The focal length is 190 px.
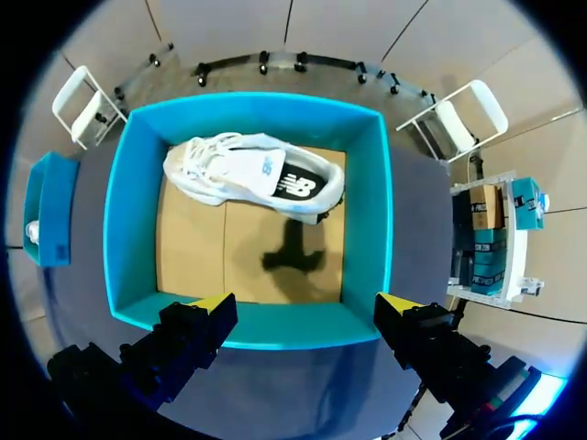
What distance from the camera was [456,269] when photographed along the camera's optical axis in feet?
3.541

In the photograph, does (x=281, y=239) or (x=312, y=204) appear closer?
(x=312, y=204)

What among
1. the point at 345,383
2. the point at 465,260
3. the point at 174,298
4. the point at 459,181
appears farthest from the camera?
the point at 459,181

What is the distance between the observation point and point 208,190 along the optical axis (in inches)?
9.65

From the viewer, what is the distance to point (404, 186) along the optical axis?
380 millimetres

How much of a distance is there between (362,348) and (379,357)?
0.064 metres

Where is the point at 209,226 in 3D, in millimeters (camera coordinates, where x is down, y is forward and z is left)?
(2, 302, 166)

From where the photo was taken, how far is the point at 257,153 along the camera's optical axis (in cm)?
23.4

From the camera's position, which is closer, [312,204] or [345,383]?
[312,204]

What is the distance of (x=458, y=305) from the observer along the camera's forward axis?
1.340m

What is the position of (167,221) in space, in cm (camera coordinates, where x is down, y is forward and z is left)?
(-0.8, 28.7, 25.4)

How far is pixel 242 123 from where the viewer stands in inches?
9.88

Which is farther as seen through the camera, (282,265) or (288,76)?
(288,76)

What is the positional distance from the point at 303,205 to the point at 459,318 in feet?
6.459

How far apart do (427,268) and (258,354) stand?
0.414 metres

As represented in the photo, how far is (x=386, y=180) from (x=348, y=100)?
4.587 ft

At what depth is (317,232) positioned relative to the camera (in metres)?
0.334

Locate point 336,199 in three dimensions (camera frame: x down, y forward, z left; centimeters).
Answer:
(-3.3, 24.0, -3.7)

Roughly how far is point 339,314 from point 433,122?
2.039 meters

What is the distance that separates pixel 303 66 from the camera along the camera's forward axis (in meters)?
1.157

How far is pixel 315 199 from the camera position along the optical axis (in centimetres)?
23.1

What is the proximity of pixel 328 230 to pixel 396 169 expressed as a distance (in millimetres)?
210

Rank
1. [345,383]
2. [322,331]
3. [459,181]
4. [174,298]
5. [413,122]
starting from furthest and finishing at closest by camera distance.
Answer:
[459,181] > [413,122] > [345,383] > [174,298] > [322,331]
